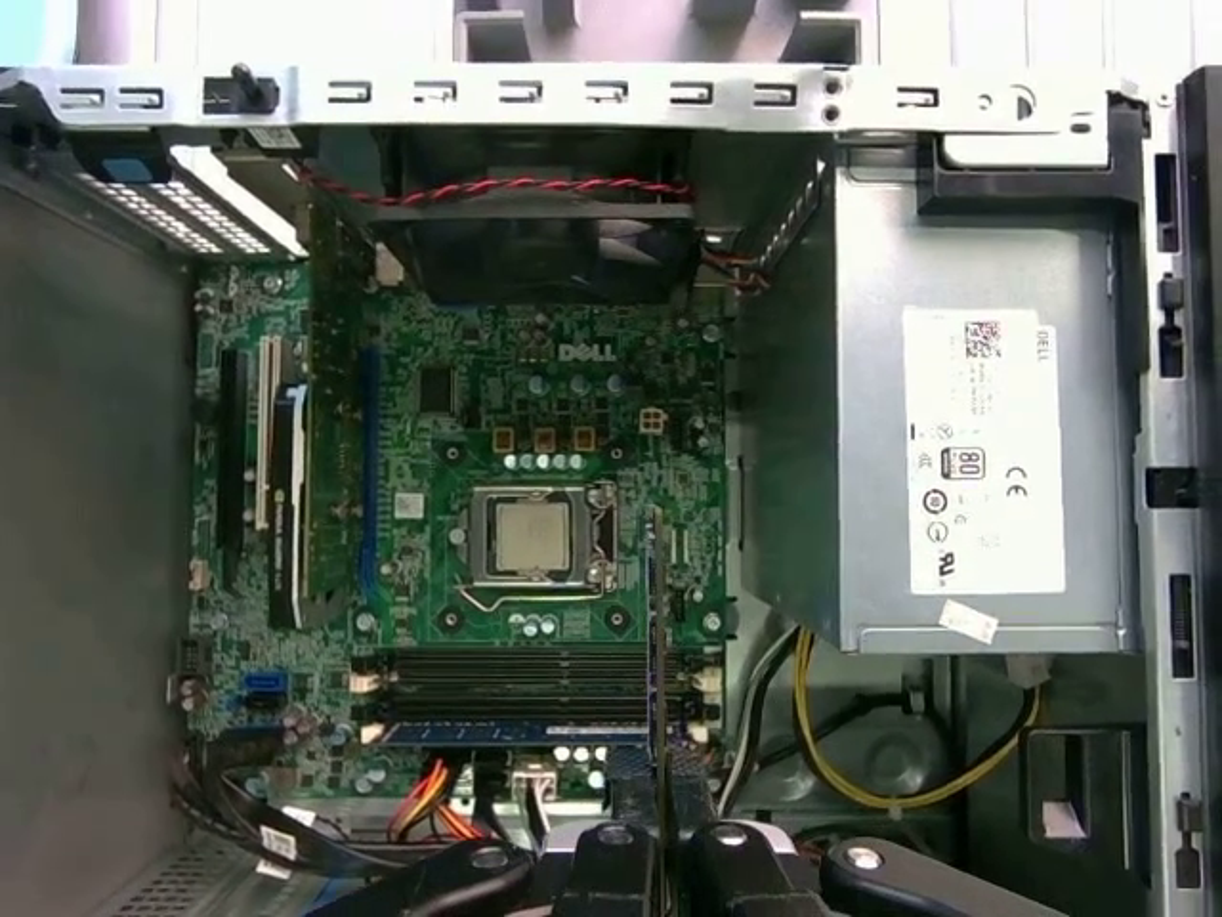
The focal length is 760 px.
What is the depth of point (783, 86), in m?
0.20
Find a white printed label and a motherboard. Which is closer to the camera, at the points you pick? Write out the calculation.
White printed label: pixel (986, 514), depth ≈ 20.5 cm
Motherboard: pixel (461, 505), depth ≈ 34.4 cm
Depths: 20.5 < 34.4
Closer: white printed label
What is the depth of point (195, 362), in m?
0.35
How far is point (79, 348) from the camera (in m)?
0.28
